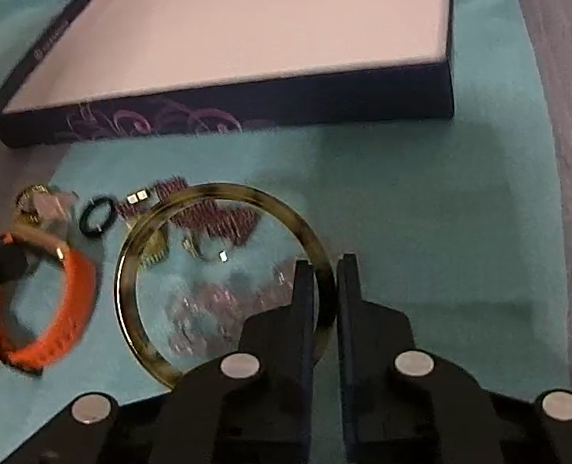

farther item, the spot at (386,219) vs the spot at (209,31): the spot at (209,31)
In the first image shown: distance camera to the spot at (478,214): 15.2 cm
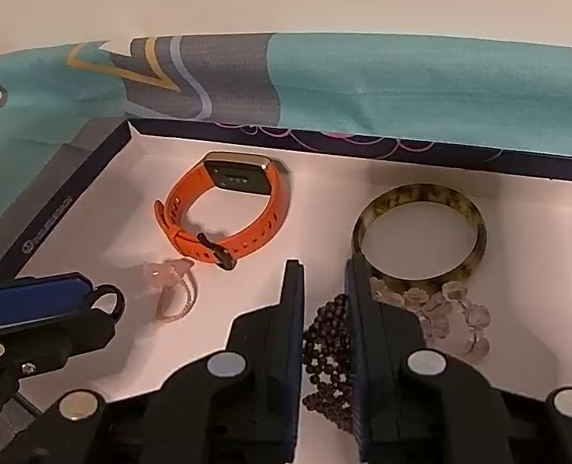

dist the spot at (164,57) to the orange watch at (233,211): 17.0 cm
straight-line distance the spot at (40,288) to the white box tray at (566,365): 21.2 cm
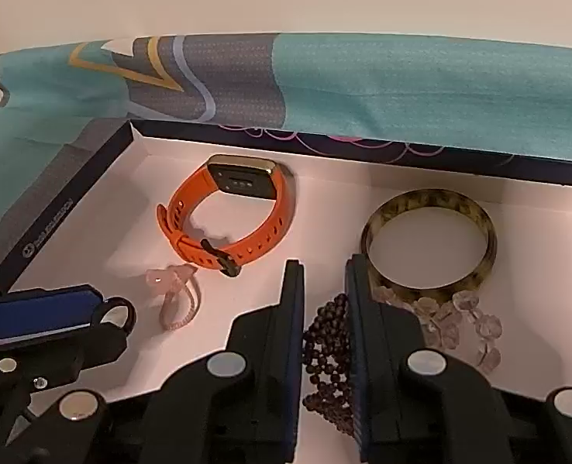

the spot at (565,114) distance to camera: 22.5 cm
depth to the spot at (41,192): 32.7 cm
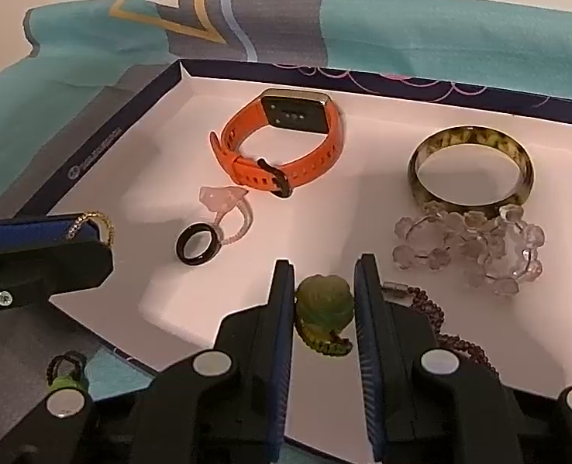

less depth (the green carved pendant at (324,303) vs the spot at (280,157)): the green carved pendant at (324,303)
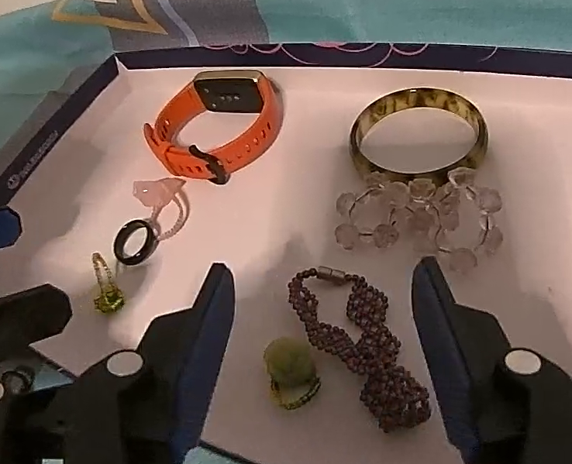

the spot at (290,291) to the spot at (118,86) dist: 20.5 cm
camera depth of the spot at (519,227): 16.6 cm
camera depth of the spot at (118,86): 29.7 cm
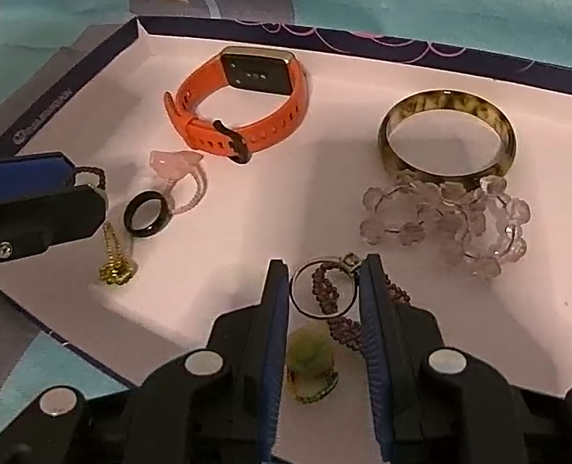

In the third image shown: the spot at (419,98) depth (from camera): 26.7 cm
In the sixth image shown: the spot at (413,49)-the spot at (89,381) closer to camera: the spot at (89,381)
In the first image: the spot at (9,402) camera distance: 17.7 cm
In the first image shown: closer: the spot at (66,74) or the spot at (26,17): the spot at (66,74)
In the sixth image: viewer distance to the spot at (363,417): 14.2 cm
